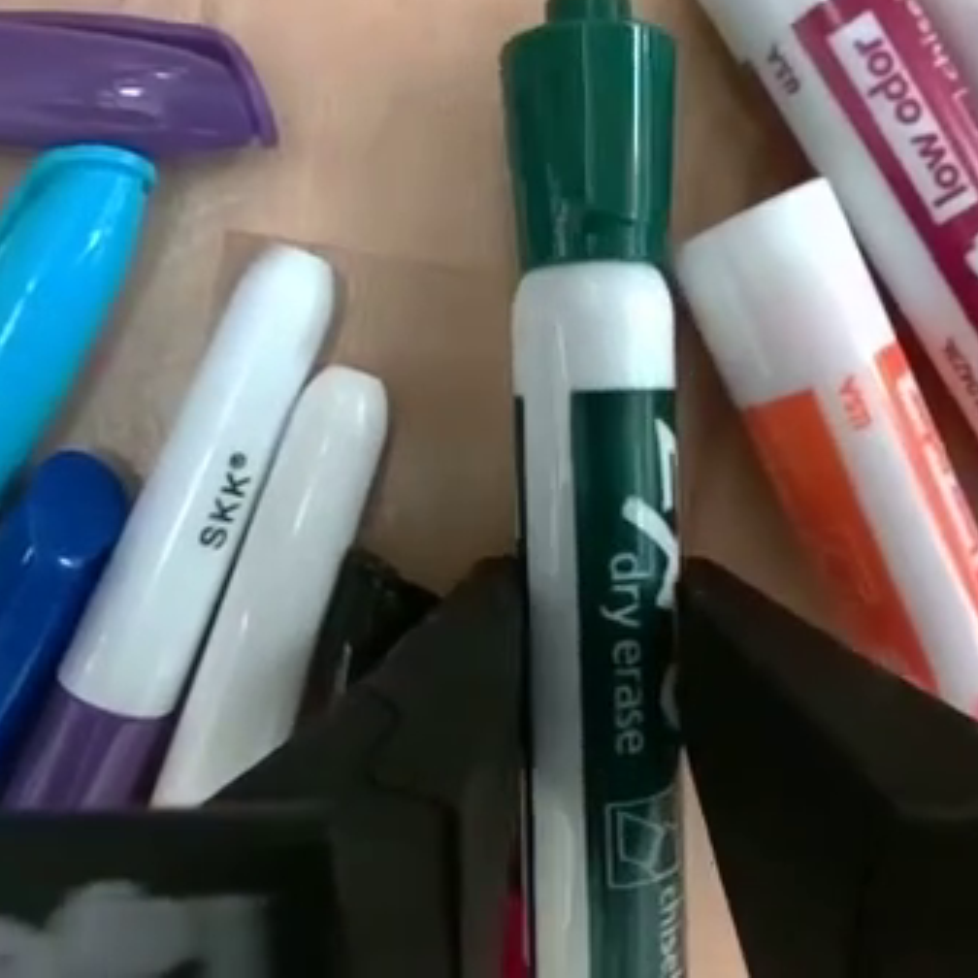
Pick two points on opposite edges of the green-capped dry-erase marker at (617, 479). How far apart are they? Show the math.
Actual span ≈ 1.6 cm
Edges: (520, 481), (680, 479)
Apparent span = √((680 - 520)² + (481 - 479)²) = 160 px
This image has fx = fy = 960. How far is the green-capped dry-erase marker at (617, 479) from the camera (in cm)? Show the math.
Distance = focal length · actual span / apparent span = 960 · 1.6 / 160 = 9.6 cm
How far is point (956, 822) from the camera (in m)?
0.054
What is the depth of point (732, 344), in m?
0.099
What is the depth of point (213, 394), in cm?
9.2
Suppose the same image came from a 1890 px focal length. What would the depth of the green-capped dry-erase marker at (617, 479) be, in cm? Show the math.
Distance = focal length · actual span / apparent span = 1890 · 1.6 / 160 = 18.9 cm
